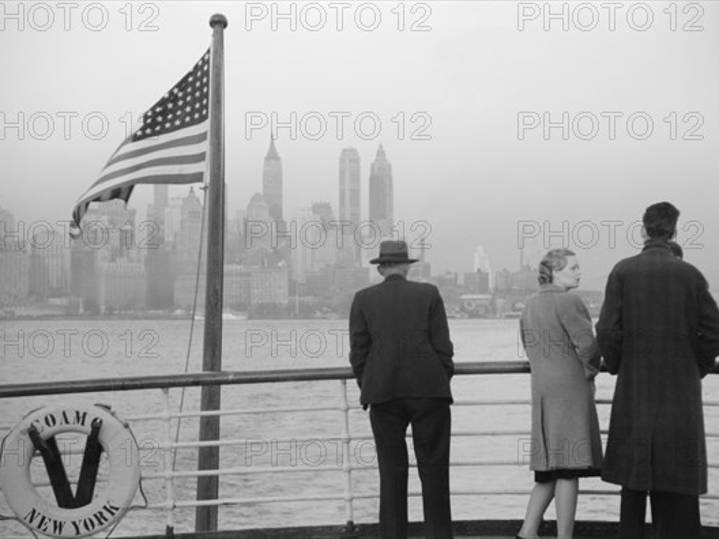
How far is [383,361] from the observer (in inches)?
172

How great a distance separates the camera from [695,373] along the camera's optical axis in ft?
13.2

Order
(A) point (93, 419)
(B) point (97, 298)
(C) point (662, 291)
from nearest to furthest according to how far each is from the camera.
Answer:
(C) point (662, 291) < (A) point (93, 419) < (B) point (97, 298)

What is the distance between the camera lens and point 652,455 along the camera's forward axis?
4012 millimetres

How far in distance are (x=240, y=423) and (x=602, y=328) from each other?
36.4m

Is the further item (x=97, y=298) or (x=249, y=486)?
(x=97, y=298)

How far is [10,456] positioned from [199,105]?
3.53 meters

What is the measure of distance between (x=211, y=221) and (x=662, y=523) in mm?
3943

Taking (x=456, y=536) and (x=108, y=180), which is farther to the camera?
(x=108, y=180)

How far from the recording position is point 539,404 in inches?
173

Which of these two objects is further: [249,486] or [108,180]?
[249,486]

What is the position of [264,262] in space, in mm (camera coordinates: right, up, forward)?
(-3505, 277, 33550)

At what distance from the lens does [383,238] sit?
4670mm

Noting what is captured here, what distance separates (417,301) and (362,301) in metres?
0.28

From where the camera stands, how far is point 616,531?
189 inches

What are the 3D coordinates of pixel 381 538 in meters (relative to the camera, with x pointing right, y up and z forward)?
(0.11, -1.32, 4.42)

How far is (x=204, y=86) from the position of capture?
7297mm

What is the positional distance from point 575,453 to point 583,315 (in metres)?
0.67

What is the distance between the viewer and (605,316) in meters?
4.09

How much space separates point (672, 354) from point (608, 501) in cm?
1699

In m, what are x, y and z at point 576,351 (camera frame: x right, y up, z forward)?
(1.03, -0.39, 4.27)

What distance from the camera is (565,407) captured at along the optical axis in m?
4.33

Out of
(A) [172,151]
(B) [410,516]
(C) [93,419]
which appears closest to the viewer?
(C) [93,419]
